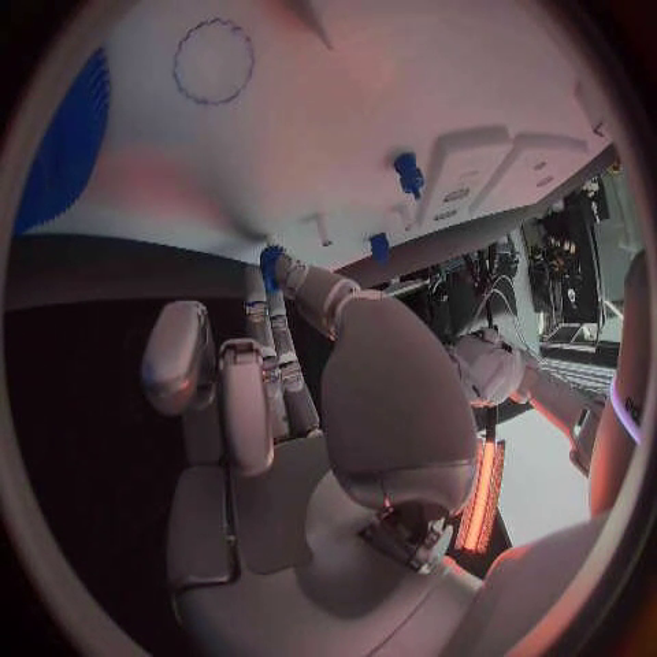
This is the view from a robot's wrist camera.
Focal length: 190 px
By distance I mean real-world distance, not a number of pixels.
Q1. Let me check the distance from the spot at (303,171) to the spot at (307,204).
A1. roughly 2.8 centimeters

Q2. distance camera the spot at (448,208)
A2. roughly 14.5 centimeters

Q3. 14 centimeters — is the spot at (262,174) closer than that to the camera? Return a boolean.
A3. true

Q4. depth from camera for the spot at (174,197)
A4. roughly 6.2 centimeters

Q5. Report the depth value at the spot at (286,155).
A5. roughly 7.0 centimeters

